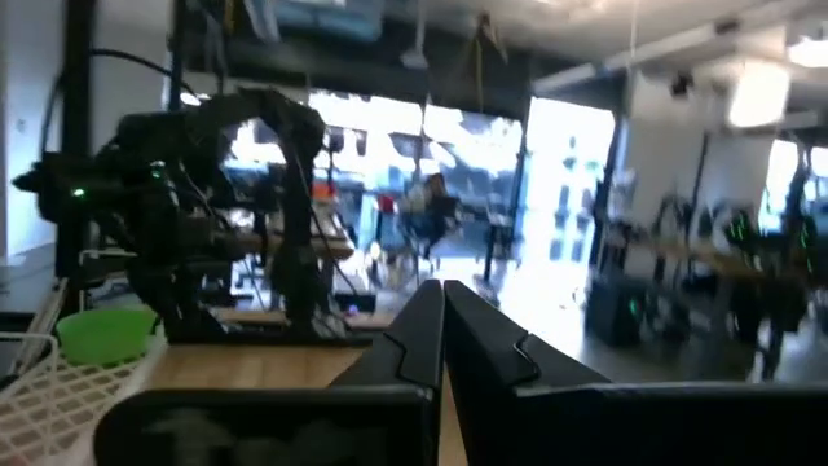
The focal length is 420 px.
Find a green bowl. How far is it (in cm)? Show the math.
Location: (101, 334)
Edges: (104, 309), (107, 363)
Apparent size = √((107 − 104)² + (363 − 309)²) = 54 px
Real size ≈ 8.0 cm
Distance from the camera = focal length × real size ÷ apparent size = 420 × 8.0 ÷ 54 = 62.2 cm
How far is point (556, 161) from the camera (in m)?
4.597
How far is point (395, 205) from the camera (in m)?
4.469
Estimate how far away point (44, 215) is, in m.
0.443
